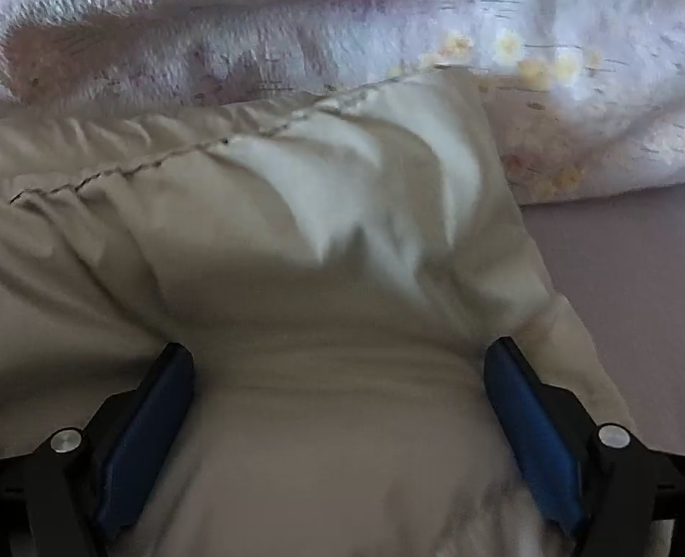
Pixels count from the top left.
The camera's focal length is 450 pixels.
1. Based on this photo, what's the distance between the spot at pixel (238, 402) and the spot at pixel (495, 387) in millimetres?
Approx. 61 mm.
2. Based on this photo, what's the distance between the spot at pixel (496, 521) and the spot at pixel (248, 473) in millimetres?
Approx. 53 mm.
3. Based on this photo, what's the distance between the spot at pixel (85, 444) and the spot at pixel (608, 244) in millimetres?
Approx. 182 mm.
